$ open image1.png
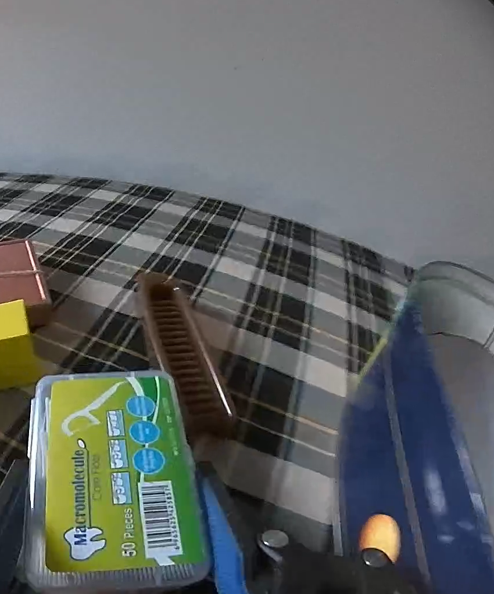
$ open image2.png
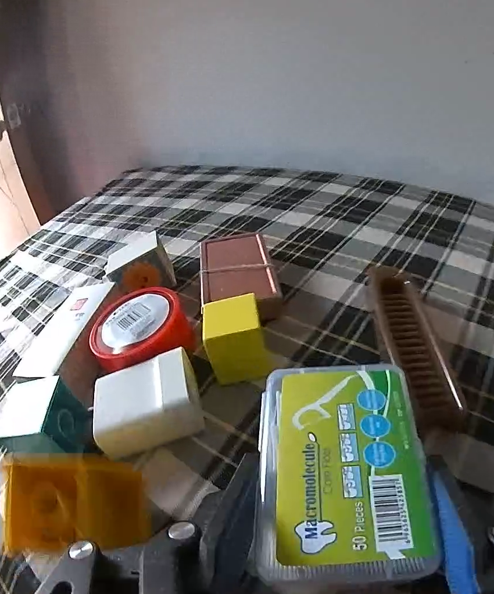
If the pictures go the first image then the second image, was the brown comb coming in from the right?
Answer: no
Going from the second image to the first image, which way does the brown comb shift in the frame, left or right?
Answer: left
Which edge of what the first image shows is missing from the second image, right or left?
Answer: right
